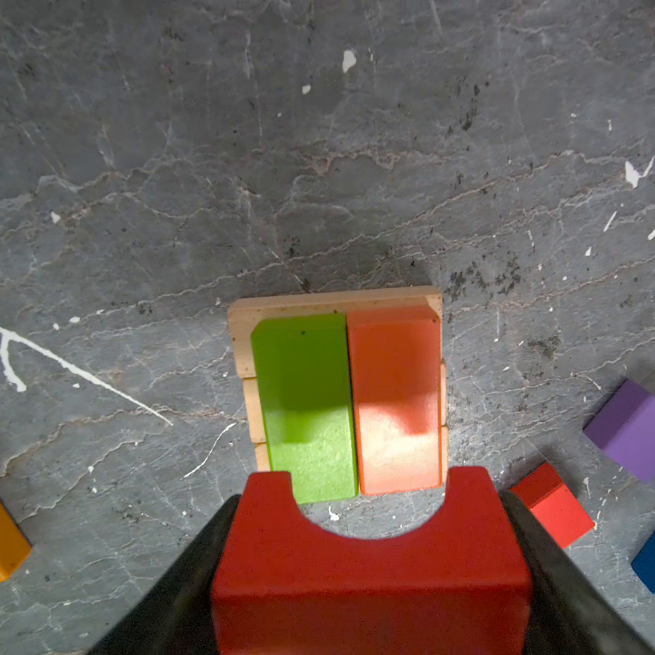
Suppose a robot must pull the red arch block near (432, 590), not push it, so it ends up further off-centre in the image. Which side of the red arch block near (432, 590) should the gripper hold, right or left?
right
If the green block near (301, 356) is handed over to where the orange-red block near (545, 494) sits, which way does it travel in the image, left or right?
right
If you average the pixel positions of the red arch block near (432, 590) and the green block near (301, 356), is the result to the left or right of the green block near (301, 356)?
right
If tape were laid horizontally from the left edge of the picture, which would it reach using less tape, the orange block near (395, 337) or the orange-red block near (545, 494)?
the orange block
Moving straight at a fixed speed, which of the orange-red block near (545, 494) or the red arch block near (432, 590) would take the camera more seconds to touch?
the orange-red block
